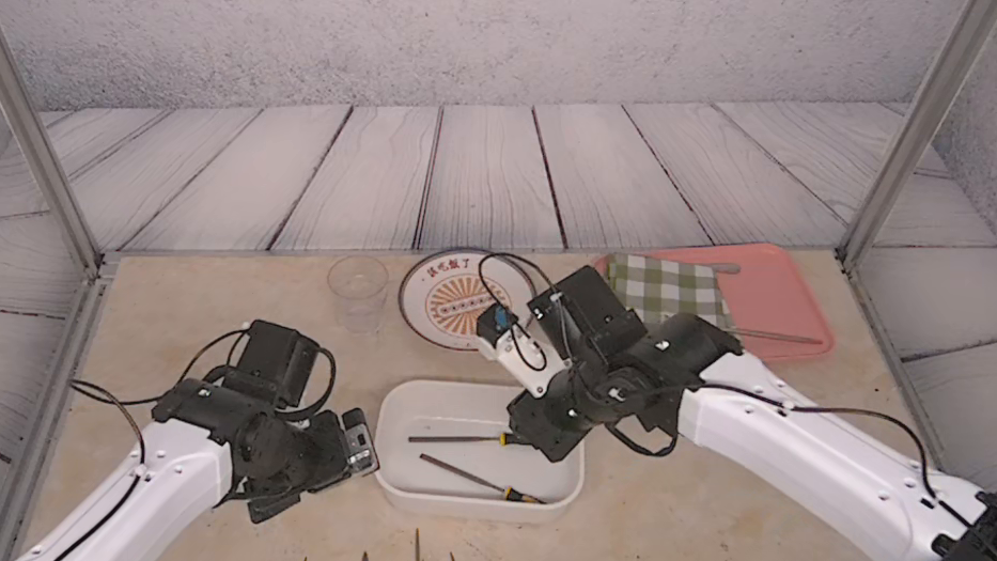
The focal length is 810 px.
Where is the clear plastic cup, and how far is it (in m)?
(357, 285), 1.149 m
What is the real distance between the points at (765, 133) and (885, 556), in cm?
77.5
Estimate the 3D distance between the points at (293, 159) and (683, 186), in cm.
57.0
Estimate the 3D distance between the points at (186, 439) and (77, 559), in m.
0.118
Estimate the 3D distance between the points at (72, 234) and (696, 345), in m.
0.971
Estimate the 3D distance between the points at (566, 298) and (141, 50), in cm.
68.0
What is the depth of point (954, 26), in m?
0.986
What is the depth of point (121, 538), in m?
0.492
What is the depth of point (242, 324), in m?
1.160
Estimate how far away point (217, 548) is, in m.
0.936
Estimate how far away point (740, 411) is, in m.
0.539
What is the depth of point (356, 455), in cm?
77.0
